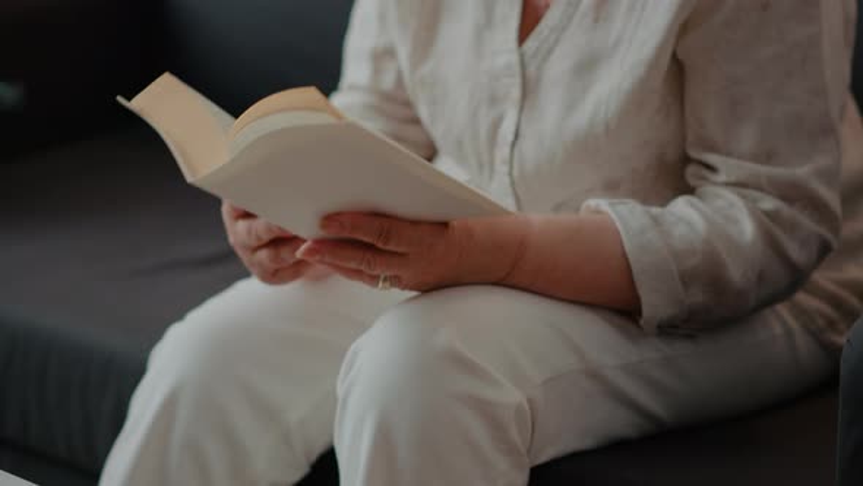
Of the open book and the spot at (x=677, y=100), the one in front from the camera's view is the open book.
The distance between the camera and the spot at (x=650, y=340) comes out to 1.7 m.
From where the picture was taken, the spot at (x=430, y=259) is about 1.6 m away.
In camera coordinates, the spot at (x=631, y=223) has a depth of 1.7 m.
